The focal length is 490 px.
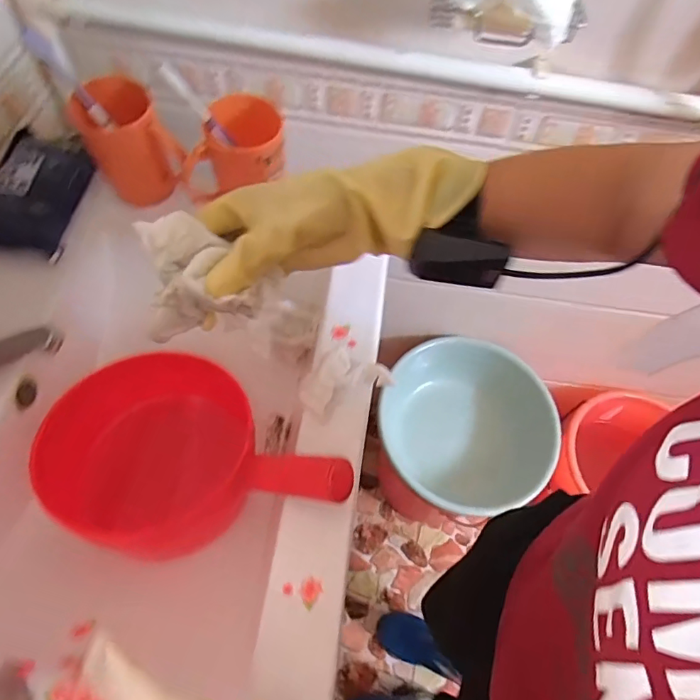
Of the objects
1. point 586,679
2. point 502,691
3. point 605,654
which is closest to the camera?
point 605,654

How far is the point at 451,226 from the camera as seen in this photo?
1.140ft

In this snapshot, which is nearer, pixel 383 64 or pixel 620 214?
pixel 620 214

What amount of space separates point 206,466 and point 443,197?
36.9 centimetres

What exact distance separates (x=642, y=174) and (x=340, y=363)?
0.283 metres

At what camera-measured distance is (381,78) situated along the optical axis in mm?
597

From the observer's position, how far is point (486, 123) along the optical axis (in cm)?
64.0

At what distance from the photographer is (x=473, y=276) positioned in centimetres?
34.4

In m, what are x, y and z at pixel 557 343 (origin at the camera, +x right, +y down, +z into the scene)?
(0.462, -0.015, 1.083)

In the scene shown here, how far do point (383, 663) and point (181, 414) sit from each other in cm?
88.7

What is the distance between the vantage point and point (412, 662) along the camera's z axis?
109.3 centimetres

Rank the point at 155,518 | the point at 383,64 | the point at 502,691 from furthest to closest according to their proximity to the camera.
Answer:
the point at 383,64 → the point at 155,518 → the point at 502,691

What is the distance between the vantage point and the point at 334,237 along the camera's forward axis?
35.5cm

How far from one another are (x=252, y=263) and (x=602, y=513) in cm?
25.3

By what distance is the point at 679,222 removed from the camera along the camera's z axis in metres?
0.261

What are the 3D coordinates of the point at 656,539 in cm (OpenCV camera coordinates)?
(12.2, 7.6, 19.4)

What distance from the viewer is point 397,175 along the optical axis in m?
0.358

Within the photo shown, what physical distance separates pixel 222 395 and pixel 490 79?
1.574ft

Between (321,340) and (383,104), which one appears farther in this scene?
(383,104)

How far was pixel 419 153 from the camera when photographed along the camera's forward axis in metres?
0.358

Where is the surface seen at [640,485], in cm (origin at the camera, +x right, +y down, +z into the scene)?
(13.5, 6.3, 22.7)

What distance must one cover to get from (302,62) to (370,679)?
1.181m
